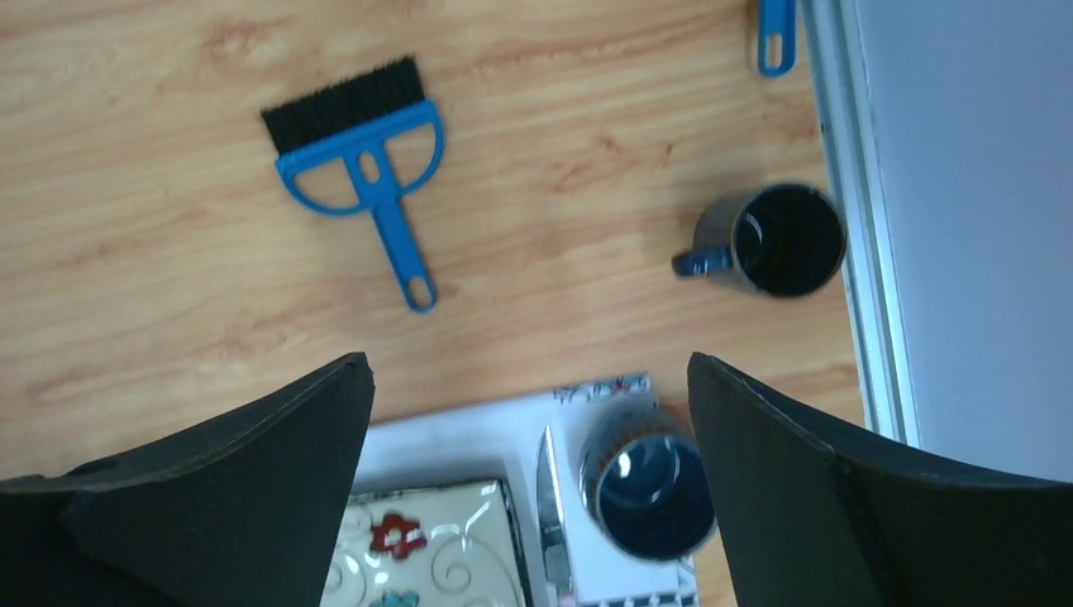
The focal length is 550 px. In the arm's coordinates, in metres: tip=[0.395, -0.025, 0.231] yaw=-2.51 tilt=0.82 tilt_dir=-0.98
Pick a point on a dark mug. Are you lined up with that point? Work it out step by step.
Dark mug: pixel (769, 237)
Spot straight below the gripper: (511, 308)
Gap right in the picture ≈ 0.162 m
Gap up in the picture ≈ 0.045 m
Picture right, in the arm's axes = (cos(yaw), sin(yaw)) = (cos(-2.51), sin(-2.51)) = (-0.807, -0.590)
Picture up, in the arm's axes = (-sin(yaw), cos(yaw)) = (0.590, -0.807)
Move = gap right * picture right + gap up * picture up = 0.162 * (-0.807, -0.590) + 0.045 * (0.590, -0.807) = (-0.104, -0.132) m
Goal = tip + move = (0.395, -0.025) + (-0.104, -0.132) = (0.291, -0.157) m
Distance to move = sqrt((-0.104)^2 + (-0.132)^2) = 0.168 m
Lined up (within 0.02 m)? 0.168 >= 0.02, so no
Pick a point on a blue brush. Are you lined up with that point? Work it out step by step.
Blue brush: pixel (337, 125)
Spot straight below the gripper: (511, 308)
Gap right in the picture ≈ -0.110 m
Gap up in the picture ≈ 0.118 m
Picture right, in the arm's axes = (cos(yaw), sin(yaw)) = (cos(-2.51), sin(-2.51)) = (-0.807, -0.590)
Picture up, in the arm's axes = (-sin(yaw), cos(yaw)) = (0.590, -0.807)
Move = gap right * picture right + gap up * picture up = -0.110 * (-0.807, -0.590) + 0.118 * (0.590, -0.807) = (0.158, -0.030) m
Goal = tip + move = (0.395, -0.025) + (0.158, -0.030) = (0.553, -0.055) m
Distance to move = sqrt(0.158^2 + (-0.030)^2) = 0.161 m
Lined up (within 0.02 m)? 0.161 >= 0.02, so no
